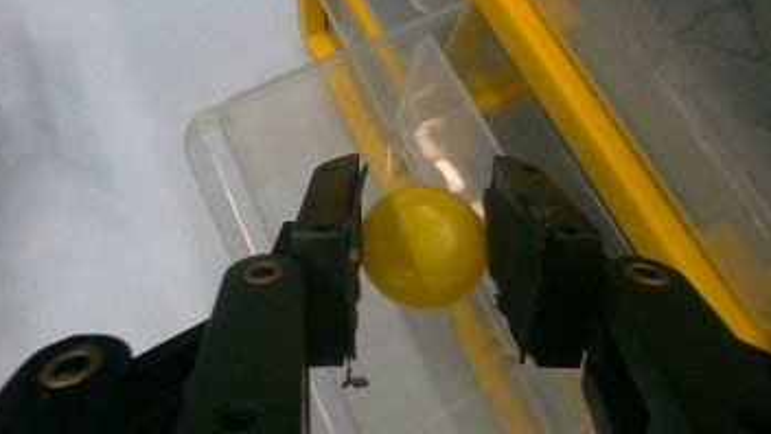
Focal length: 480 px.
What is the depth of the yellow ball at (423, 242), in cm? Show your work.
True size ≈ 2.2 cm
Edges: (423, 185), (423, 307)
Size in pixels = 307 − 185 = 122 px
Depth = focal length × true size ÷ size in pixels = 480 × 2.2 ÷ 122 = 8.7 cm
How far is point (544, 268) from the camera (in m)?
0.073
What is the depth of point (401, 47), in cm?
14.9
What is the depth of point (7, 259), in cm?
29.2
